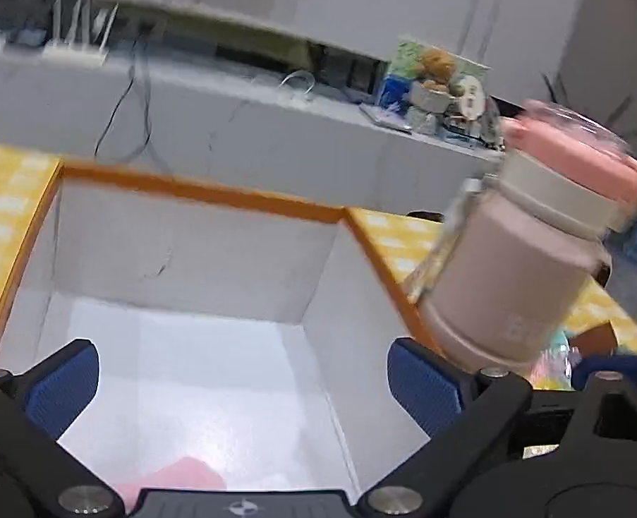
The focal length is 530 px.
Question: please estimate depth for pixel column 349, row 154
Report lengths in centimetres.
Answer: roughly 161 cm

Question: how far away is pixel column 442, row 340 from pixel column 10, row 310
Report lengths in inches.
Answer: roughly 8 in

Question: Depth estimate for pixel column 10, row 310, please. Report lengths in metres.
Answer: roughly 0.22 m

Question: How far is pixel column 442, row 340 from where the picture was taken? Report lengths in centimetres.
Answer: roughly 27 cm

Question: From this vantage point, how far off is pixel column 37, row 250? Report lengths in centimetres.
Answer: roughly 27 cm

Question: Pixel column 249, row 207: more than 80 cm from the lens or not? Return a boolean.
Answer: false

